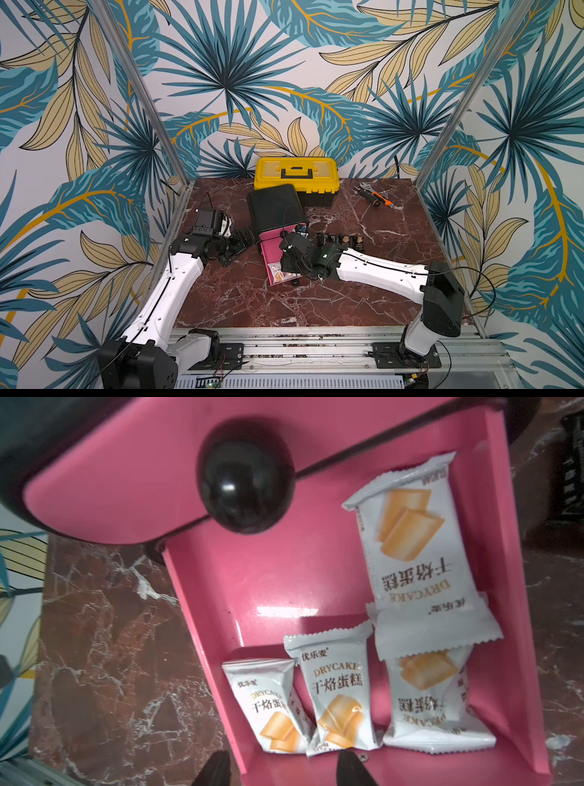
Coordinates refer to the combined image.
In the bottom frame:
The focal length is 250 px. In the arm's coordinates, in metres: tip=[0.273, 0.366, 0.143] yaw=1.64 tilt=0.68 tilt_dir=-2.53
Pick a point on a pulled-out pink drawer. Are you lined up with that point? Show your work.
Pulled-out pink drawer: pixel (259, 584)
Spot straight below the gripper: (325, 719)
Offset right in the picture: about -0.045 m
Offset up in the picture: about 0.081 m
Picture right, in the arm's axes = (cos(yaw), sin(yaw)) = (cos(1.64), sin(1.64)) = (-0.069, 0.998)
Picture up, in the arm's axes = (-sin(yaw), cos(yaw)) = (-0.998, -0.069)
Move = offset right * picture right + offset up * picture up = -0.045 * (-0.069, 0.998) + 0.081 * (-0.998, -0.069) = (-0.078, -0.050) m
Target = tip + move = (0.273, 0.366) + (-0.078, -0.050) = (0.195, 0.316) m
Length of the move = sqrt((-0.078)^2 + (-0.050)^2) = 0.093 m
Lined up (within 0.02 m)? 0.093 >= 0.02, so no
